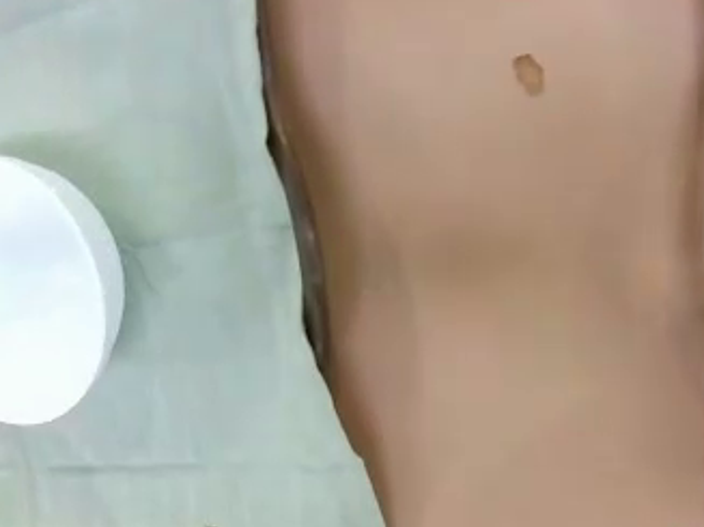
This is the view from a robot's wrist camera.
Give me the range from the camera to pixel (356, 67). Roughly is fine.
about 0.30m
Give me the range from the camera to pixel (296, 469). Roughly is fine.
about 0.34m
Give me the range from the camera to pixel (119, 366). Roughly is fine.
about 0.35m
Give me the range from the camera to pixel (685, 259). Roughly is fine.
about 0.29m
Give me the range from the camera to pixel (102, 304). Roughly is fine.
about 0.29m
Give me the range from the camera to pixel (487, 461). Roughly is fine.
about 0.34m
